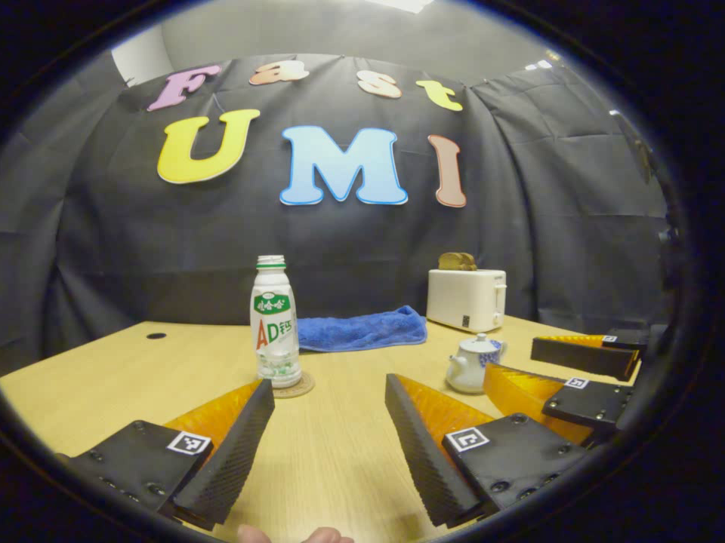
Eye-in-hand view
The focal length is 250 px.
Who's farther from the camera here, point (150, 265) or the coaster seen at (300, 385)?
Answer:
point (150, 265)
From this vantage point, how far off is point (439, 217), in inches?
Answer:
30.0 inches
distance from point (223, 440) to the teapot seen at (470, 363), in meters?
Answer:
0.298 meters
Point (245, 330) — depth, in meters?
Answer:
0.589 meters
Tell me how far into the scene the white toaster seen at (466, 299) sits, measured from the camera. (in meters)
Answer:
0.570 meters
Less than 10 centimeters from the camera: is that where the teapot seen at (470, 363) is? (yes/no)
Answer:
no
